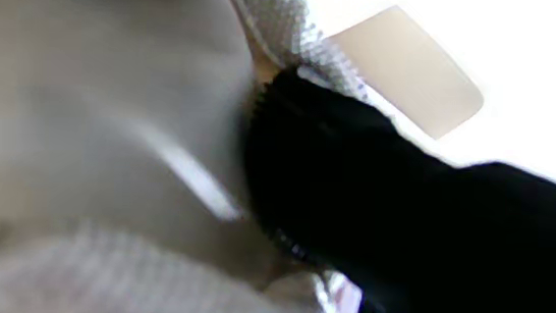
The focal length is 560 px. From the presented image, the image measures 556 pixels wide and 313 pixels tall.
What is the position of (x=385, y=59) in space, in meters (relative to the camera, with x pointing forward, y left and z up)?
(0.469, -0.086, 0.080)

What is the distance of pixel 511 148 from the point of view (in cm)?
45.9

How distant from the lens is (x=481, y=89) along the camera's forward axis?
0.477 m

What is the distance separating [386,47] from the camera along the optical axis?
18.68 inches

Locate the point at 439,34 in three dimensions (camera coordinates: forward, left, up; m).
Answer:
(0.491, -0.136, 0.104)

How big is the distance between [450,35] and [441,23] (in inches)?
0.50

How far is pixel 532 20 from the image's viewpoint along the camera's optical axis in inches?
20.39

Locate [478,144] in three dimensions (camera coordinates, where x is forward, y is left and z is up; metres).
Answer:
(0.455, -0.155, 0.010)

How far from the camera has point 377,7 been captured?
1.595 feet

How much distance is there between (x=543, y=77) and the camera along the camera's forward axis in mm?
493

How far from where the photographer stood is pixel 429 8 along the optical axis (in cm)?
50.0

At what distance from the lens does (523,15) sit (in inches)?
20.41

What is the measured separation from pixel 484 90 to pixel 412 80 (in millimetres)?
61

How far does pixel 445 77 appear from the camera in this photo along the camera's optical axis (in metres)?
0.474
